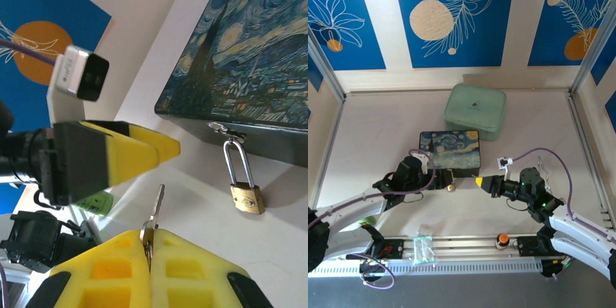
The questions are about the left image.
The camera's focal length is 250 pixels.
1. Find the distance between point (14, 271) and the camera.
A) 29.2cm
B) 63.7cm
B
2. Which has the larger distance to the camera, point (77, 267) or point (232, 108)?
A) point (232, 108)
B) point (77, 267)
A
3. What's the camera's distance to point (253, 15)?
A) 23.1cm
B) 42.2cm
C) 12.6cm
A
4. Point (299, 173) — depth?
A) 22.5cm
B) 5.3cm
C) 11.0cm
A
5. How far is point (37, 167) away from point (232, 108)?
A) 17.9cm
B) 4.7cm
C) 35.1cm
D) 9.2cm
A
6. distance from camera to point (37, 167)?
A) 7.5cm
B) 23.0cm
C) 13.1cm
B
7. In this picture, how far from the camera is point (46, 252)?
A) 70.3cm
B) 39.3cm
B
